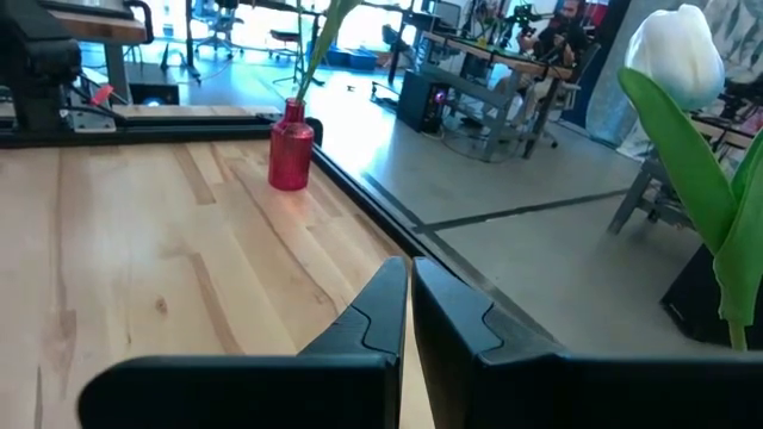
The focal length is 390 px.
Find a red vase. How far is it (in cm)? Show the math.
Pixel: (290, 132)
Edge pixels: (288, 190), (294, 99)
Size in the image = sqrt((294 - 288)**2 + (190 - 99)**2) = 91 px
Actual size ~ 12.9 cm
Distance from the camera = focal length * actual size / size in the image = 390 * 12.9 / 91 = 55.3 cm
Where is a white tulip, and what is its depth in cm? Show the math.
Pixel: (671, 53)
Edge pixels: (642, 22), (723, 83)
Size in the image = sqrt((723 - 642)**2 + (83 - 22)**2) = 101 px
Actual size ~ 4.0 cm
Distance from the camera = focal length * actual size / size in the image = 390 * 4.0 / 101 = 15.4 cm
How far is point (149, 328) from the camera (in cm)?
32.3
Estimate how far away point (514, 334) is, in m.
0.064
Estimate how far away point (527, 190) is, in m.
2.945
